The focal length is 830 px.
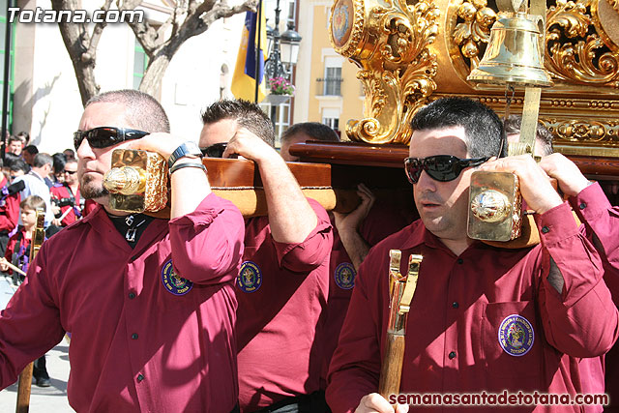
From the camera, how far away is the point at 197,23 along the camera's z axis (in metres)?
12.8

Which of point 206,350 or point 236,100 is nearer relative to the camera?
point 206,350

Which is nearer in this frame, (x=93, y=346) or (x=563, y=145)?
(x=93, y=346)

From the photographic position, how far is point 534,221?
235 centimetres

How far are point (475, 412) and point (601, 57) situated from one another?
152cm

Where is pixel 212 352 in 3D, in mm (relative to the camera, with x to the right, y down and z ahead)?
(-310, 465, 2645)

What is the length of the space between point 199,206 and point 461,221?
785 mm

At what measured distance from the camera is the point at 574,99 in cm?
324

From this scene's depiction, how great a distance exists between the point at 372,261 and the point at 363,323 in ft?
0.64

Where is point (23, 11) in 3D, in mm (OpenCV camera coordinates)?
(-5259, -3595, 15273)

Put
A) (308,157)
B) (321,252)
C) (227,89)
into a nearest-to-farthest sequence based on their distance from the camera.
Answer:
(321,252) < (308,157) < (227,89)

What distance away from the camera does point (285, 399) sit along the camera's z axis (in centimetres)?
325

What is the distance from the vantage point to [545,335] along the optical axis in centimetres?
235

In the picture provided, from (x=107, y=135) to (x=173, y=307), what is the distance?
62cm

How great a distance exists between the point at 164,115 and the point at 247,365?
999 mm

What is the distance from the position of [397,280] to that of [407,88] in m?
1.50

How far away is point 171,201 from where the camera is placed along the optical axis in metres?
2.52

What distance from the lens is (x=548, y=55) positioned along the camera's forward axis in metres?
3.19

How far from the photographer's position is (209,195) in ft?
8.33

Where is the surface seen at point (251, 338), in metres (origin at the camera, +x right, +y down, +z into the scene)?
(-0.22, 0.51, 3.23)

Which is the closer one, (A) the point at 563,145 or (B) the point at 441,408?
(B) the point at 441,408

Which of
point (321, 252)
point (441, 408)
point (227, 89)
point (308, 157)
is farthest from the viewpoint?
point (227, 89)

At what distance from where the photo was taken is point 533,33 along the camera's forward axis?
2.39m
